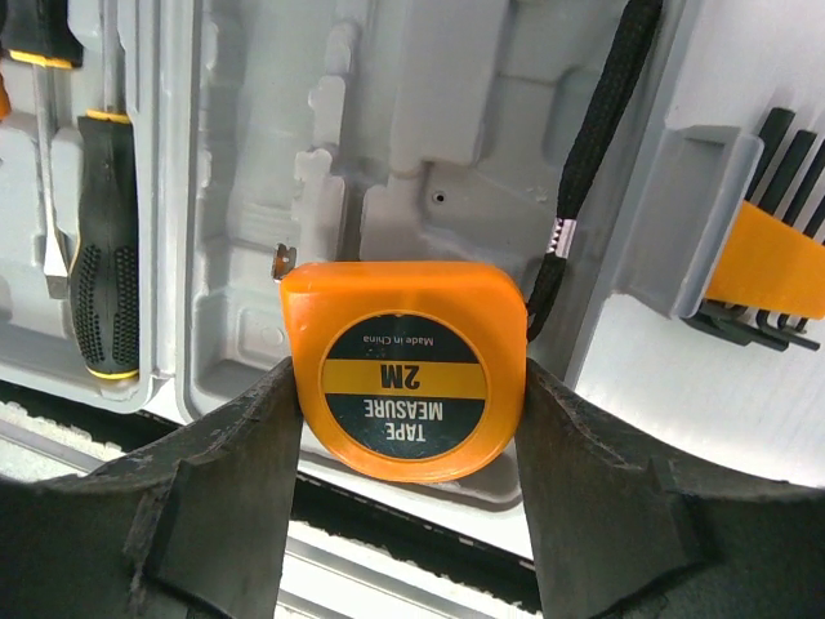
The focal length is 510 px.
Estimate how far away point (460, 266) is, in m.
0.118
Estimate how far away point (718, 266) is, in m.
0.138
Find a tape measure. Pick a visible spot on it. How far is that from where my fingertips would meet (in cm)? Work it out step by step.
Where the fingertips would meet: pixel (410, 366), depth: about 14.9 cm
Tape measure: pixel (410, 348), depth: about 11.8 cm
Ahead = object depth - fingertip depth = 11.8 - 14.9 = -3.1 cm
Right of the fingertips: about 0.0 cm
Down from the fingertips: about -0.8 cm
Straight-line distance = sqrt(ahead^2 + right^2 + down^2) = sqrt((-3.1)^2 + 0.0^2 + (-0.8)^2) = 3.2 cm
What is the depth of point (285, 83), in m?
0.146
